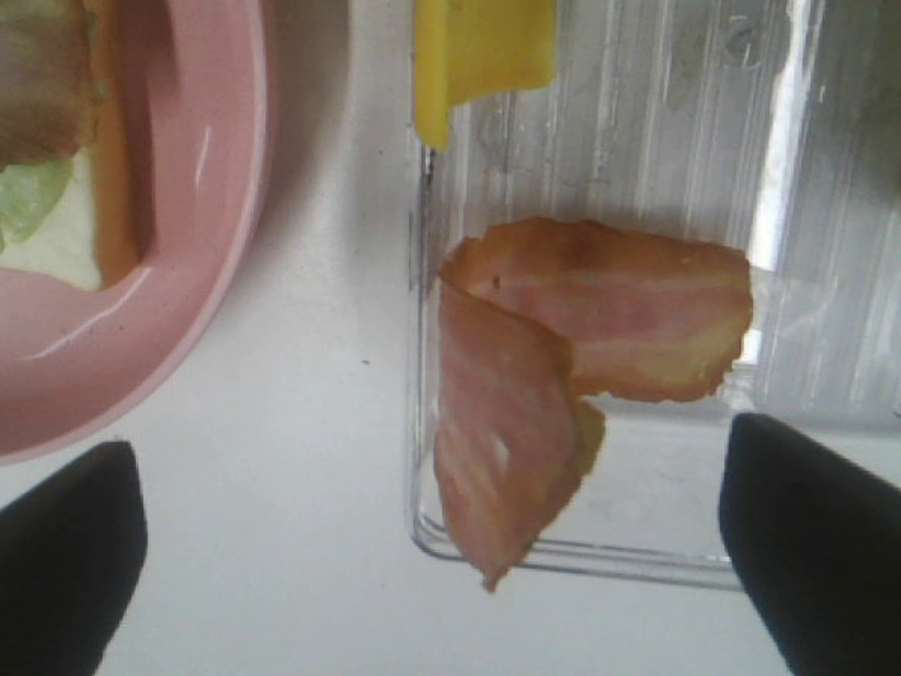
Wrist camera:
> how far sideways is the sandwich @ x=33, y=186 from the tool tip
left: 3.2 inches
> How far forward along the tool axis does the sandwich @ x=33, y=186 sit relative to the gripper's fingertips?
approx. 2.4 inches
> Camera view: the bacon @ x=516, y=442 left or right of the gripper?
right
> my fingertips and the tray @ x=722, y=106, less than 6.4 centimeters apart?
no
